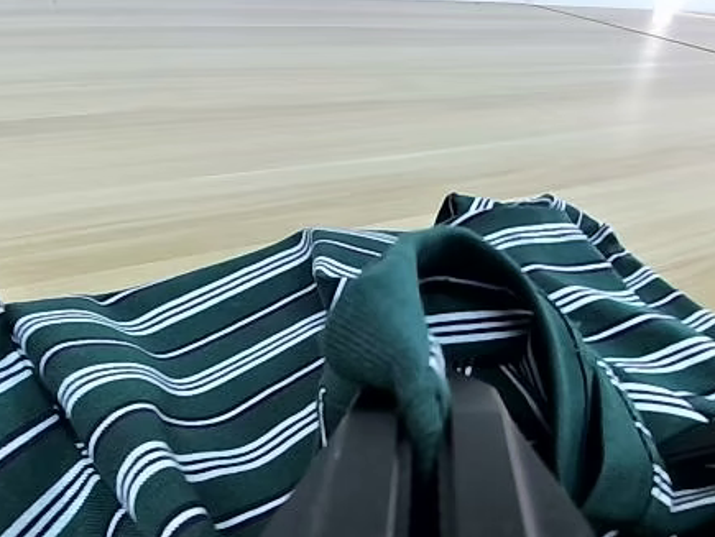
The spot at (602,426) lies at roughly 10.6 cm from the camera.
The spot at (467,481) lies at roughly 6.1 cm from the camera.
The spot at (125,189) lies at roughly 26.6 cm from the camera.
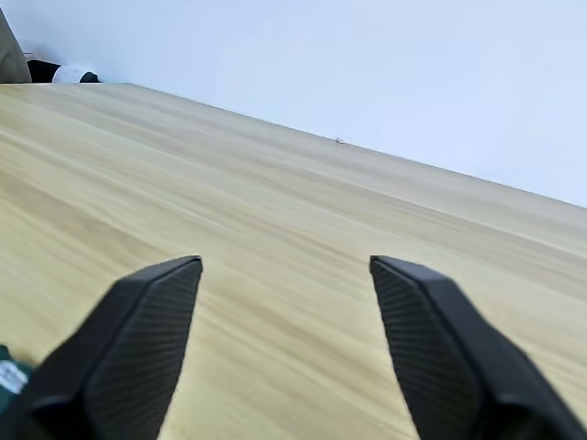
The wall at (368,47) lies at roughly 58.1 cm from the camera.
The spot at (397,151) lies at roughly 63.1 cm from the camera.
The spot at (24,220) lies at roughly 26.8 cm from the camera.
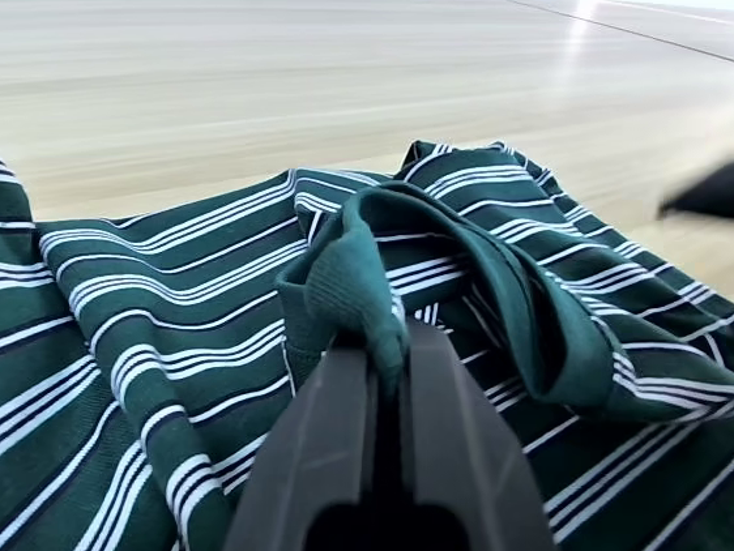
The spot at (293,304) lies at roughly 10.4 cm from the camera.
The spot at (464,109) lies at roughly 33.6 cm from the camera.
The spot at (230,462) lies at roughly 11.0 cm from the camera.
